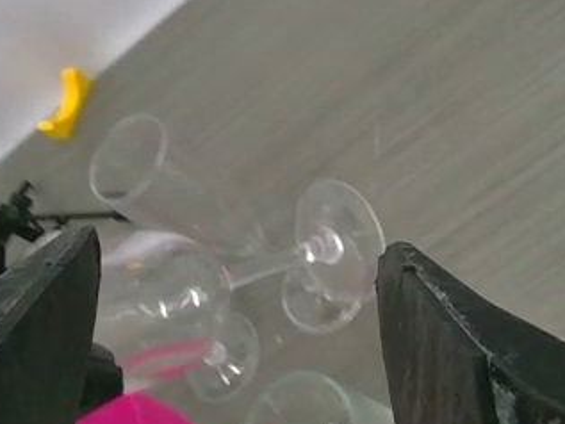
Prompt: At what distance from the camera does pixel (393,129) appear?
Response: 590 mm

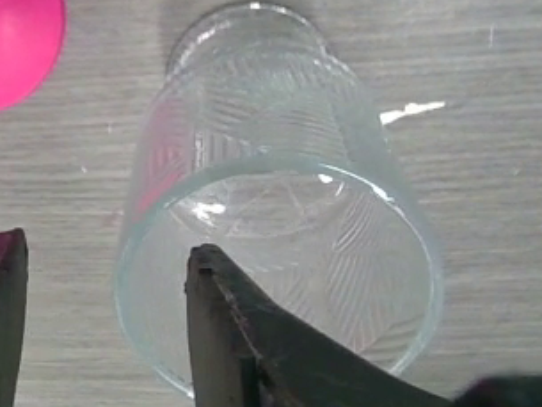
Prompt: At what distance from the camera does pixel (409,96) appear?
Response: 265 mm

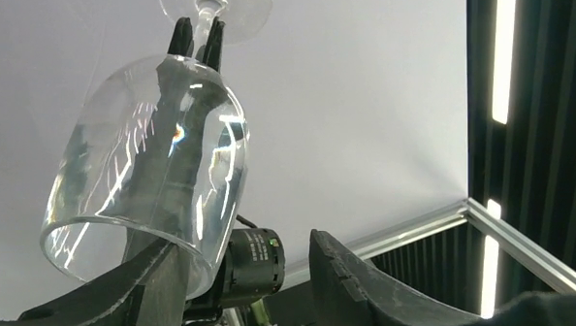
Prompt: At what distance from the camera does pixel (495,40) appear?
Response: 2305 mm

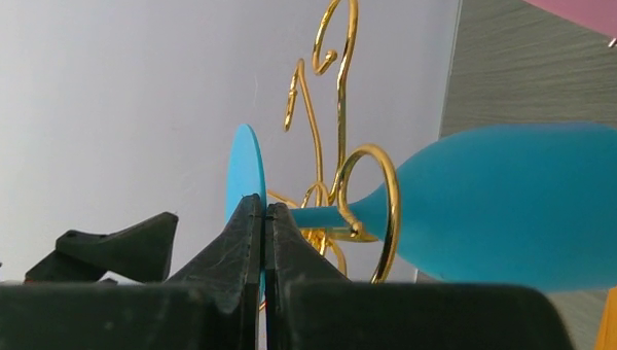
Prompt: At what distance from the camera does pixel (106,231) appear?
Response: 687 mm

